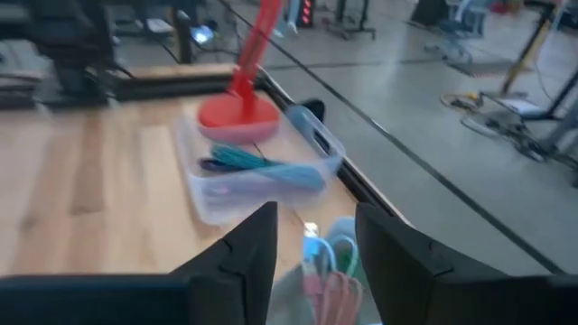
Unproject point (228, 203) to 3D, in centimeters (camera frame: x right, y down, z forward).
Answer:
(-7.0, 4.6, 33.7)

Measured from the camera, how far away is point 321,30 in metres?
4.730

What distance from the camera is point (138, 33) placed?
3302 mm

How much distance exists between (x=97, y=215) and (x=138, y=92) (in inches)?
12.01

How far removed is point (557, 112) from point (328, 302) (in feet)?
11.370

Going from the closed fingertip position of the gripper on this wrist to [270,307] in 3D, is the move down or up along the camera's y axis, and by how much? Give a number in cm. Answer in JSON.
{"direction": "down", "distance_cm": 10.7}

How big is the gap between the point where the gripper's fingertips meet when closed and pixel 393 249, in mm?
38

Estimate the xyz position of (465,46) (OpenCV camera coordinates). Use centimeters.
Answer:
(276.3, -184.4, 456.5)

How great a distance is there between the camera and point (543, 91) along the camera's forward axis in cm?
310.8

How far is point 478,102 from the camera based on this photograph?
9.951ft

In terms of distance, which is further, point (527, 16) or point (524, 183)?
point (527, 16)

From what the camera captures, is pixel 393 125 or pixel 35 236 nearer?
pixel 35 236

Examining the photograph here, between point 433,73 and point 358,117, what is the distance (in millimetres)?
1826

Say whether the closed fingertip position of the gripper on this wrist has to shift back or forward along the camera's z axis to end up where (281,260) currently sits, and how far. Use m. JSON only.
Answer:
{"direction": "forward", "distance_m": 0.212}

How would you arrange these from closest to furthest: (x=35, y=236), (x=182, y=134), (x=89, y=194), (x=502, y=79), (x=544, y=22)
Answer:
1. (x=35, y=236)
2. (x=89, y=194)
3. (x=182, y=134)
4. (x=544, y=22)
5. (x=502, y=79)

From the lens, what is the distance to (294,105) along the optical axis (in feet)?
1.793

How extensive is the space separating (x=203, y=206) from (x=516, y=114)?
129.62 inches

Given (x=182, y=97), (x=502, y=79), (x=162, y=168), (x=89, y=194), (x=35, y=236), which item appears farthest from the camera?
(x=502, y=79)

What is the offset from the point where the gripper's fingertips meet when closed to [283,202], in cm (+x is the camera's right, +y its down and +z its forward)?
(-1.9, 3.1, 26.6)

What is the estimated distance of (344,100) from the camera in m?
2.800

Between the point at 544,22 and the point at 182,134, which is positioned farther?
the point at 544,22

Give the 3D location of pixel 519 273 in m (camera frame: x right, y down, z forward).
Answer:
(1.130, 0.542, 1.425)

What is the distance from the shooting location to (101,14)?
52.2cm

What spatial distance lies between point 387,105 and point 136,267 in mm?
2840

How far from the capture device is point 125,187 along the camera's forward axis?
38.1cm

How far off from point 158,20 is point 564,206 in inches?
160.48

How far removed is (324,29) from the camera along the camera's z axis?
4795 millimetres
